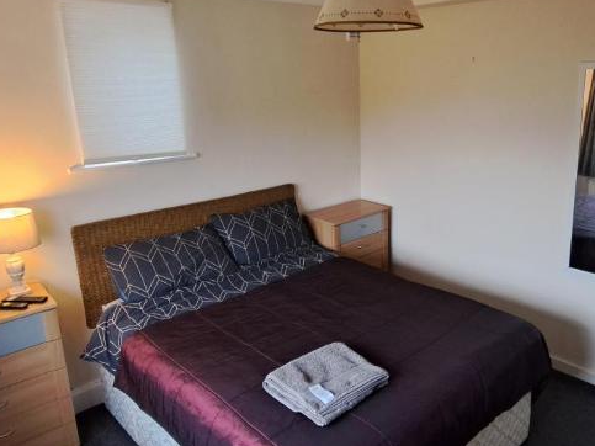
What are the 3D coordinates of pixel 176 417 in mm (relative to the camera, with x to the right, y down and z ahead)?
(-455, 770, 2293)

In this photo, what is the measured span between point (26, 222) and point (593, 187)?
2.90 metres

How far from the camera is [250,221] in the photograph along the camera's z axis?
11.7 ft

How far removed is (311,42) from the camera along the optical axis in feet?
12.6

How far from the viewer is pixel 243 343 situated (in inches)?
101

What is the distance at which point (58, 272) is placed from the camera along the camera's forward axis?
122 inches

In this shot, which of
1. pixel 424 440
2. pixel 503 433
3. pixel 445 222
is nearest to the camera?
pixel 424 440

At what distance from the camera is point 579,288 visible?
3.00m

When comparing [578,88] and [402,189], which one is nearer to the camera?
[578,88]

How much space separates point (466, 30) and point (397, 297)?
1761mm

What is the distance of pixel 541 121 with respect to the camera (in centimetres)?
298

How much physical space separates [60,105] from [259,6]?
137 cm

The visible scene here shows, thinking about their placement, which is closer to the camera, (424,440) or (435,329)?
(424,440)

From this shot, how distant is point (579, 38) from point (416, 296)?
166 centimetres

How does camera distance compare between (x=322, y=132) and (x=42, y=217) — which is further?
(x=322, y=132)

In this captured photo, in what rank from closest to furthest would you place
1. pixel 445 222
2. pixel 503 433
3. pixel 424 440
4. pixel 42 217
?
pixel 424 440, pixel 503 433, pixel 42 217, pixel 445 222

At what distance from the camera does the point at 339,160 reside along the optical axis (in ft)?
13.8

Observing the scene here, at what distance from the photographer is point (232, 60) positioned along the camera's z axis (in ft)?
11.5

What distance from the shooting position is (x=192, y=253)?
10.7 ft

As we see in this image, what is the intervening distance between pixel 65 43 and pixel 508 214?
105 inches

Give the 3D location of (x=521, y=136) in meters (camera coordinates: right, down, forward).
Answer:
(1.38, -0.53, 3.10)

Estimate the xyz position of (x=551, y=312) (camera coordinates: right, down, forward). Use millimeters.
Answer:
(1594, 556, 3182)

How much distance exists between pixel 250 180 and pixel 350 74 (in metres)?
1.17
